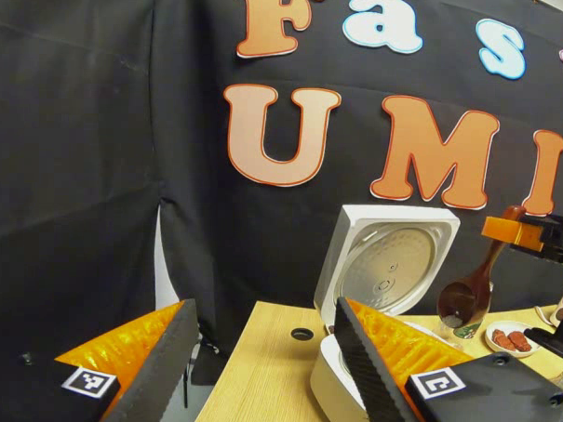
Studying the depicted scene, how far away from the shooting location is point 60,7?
0.33m

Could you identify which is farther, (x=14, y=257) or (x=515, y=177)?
(x=515, y=177)

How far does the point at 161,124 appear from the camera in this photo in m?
0.81

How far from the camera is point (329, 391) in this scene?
39.6 cm

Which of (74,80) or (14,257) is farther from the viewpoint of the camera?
(74,80)

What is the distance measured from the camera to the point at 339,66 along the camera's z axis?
2.295ft

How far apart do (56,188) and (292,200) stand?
600mm

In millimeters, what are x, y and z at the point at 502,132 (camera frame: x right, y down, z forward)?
(631, -229, 643)

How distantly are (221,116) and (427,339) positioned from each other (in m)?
0.85

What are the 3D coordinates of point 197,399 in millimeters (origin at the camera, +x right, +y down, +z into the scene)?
(-318, 891, 955)

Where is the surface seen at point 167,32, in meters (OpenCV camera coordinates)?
(-0.357, -0.643, 0.734)

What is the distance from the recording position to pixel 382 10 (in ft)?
2.07

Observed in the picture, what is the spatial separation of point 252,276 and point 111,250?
0.47 metres

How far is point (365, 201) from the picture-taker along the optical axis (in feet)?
2.55

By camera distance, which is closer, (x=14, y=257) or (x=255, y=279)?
(x=14, y=257)

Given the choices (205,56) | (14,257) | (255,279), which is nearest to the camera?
(14,257)

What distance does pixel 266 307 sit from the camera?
839mm

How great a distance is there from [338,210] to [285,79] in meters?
0.44

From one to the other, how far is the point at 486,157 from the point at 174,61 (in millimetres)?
975

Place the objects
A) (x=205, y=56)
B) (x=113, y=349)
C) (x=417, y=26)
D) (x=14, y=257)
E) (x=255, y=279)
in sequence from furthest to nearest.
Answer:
(x=255, y=279), (x=205, y=56), (x=417, y=26), (x=14, y=257), (x=113, y=349)

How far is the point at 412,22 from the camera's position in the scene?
0.62 m

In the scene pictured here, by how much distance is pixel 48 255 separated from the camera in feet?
1.39

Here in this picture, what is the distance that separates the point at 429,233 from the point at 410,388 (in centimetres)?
42.8
